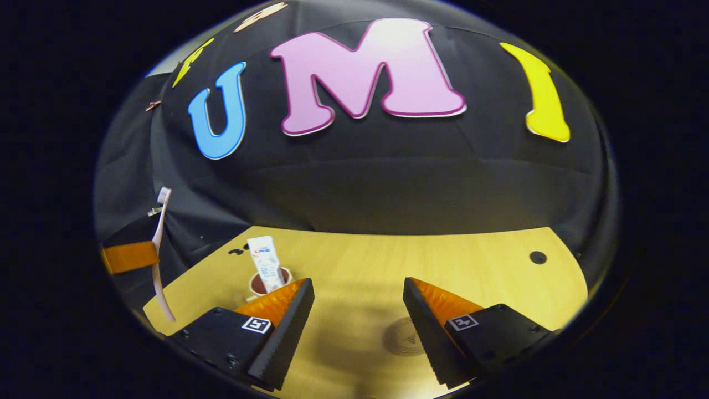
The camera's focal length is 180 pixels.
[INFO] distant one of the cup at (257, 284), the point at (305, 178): the point at (305, 178)
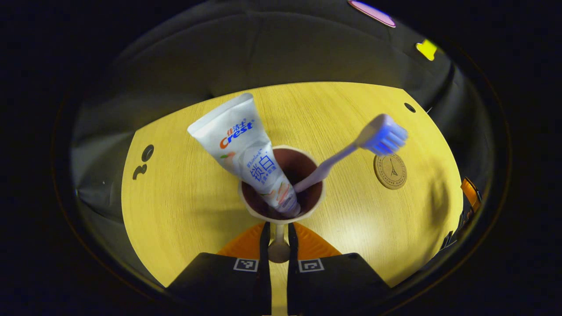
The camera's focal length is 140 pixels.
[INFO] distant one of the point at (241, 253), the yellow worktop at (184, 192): the yellow worktop at (184, 192)
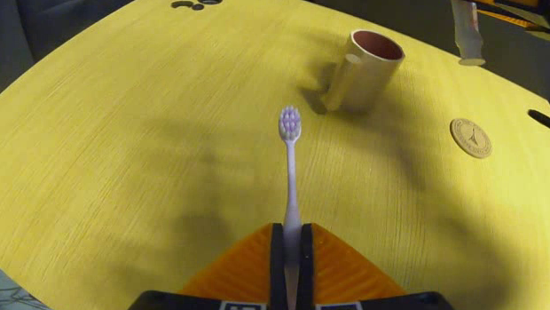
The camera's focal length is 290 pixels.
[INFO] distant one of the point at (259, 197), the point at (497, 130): the point at (497, 130)
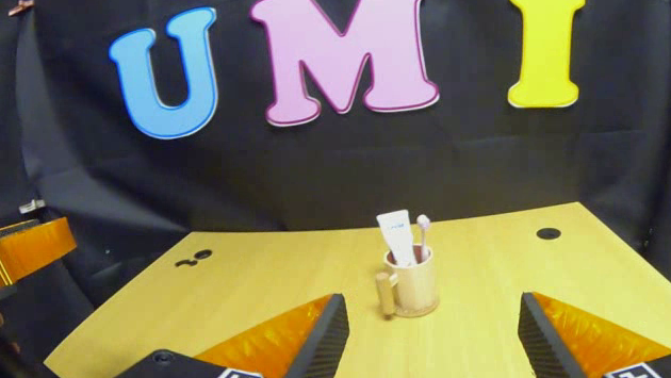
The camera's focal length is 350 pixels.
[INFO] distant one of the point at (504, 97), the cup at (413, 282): the point at (504, 97)
